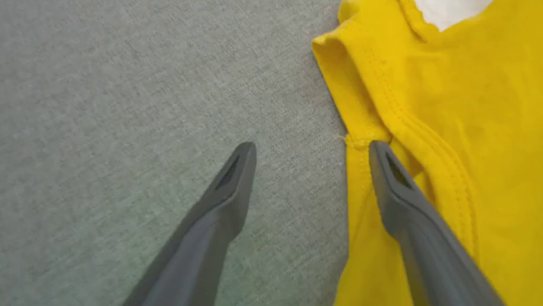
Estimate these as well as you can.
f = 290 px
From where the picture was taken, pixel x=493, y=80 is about 130 millimeters away.
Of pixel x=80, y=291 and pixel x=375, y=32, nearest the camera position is pixel x=80, y=291.
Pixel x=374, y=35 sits 139 millimeters from the camera.
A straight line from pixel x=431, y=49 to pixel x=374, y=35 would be 36 millimeters long.
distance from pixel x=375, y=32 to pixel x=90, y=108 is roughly 134 millimeters
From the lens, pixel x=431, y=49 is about 146 millimeters away.
